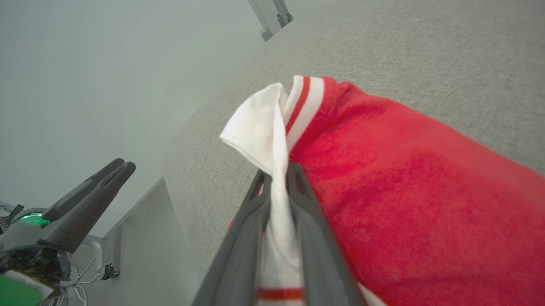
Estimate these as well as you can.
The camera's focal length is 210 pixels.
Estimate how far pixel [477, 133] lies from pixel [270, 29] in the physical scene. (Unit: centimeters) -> Around 84.9 cm.
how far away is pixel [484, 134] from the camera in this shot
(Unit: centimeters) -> Around 13.2 cm.
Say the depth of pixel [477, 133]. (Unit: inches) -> Around 5.3 in.
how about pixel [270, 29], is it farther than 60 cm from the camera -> Yes.
